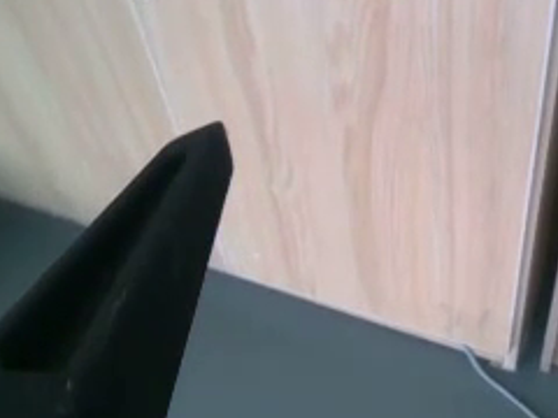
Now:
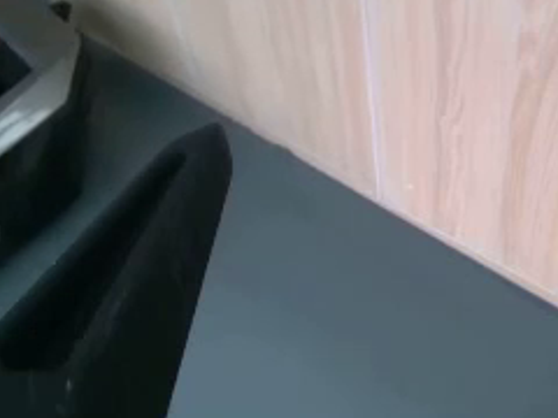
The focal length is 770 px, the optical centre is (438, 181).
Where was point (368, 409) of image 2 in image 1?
out of view
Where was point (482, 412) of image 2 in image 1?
out of view
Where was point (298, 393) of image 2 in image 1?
out of view
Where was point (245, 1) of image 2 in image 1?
[28, 93]
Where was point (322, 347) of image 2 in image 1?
out of view
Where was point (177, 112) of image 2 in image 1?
out of view
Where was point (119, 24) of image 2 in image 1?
out of view
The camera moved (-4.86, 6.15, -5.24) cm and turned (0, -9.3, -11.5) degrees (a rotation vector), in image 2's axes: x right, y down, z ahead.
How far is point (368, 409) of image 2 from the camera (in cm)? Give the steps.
Same point in image 1: out of view, so can't triangulate
Depth ≈ 112.0 cm
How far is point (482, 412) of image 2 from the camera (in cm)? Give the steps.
Same point in image 1: out of view, so can't triangulate
Depth ≈ 111.5 cm
